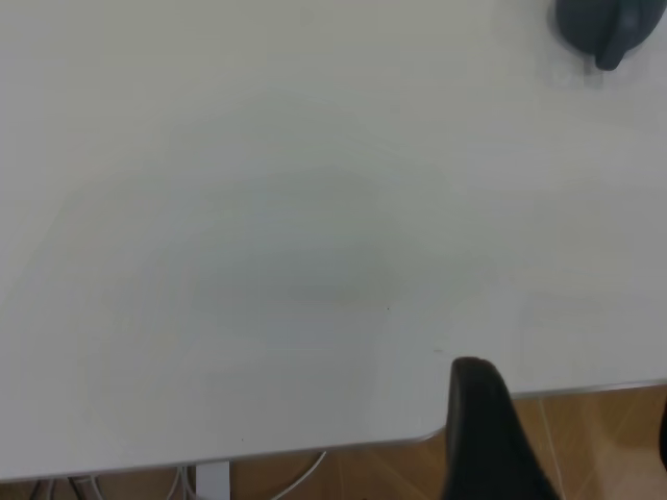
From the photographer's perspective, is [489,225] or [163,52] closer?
[489,225]

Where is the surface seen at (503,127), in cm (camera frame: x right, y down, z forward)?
(14.1, -11.2, 55.3)

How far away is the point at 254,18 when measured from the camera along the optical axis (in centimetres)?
60.3

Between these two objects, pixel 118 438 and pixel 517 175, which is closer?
pixel 118 438

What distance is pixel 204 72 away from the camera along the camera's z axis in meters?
0.576

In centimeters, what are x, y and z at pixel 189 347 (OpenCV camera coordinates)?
(-11.1, 6.6, 47.0)

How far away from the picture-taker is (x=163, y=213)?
1.694 feet

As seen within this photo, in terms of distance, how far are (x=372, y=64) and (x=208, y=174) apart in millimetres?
182

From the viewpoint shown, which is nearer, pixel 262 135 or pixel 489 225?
pixel 489 225

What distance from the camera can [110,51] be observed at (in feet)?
1.917

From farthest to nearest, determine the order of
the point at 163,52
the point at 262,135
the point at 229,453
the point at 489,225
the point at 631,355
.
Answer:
the point at 163,52
the point at 262,135
the point at 489,225
the point at 631,355
the point at 229,453

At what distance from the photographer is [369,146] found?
544 millimetres

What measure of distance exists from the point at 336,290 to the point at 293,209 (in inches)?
3.09

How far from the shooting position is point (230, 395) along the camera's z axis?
17.94 inches

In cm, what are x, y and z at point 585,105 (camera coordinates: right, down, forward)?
(21.4, -13.3, 56.3)

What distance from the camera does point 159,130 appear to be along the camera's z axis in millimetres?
549

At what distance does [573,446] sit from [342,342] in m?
1.069

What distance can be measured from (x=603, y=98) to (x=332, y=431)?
373 millimetres

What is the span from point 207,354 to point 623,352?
30.4cm

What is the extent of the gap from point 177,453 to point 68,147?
27.5 cm

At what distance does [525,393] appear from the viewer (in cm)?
45.9

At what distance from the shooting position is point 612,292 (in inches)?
19.32

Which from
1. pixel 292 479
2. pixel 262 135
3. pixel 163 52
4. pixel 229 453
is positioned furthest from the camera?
pixel 292 479
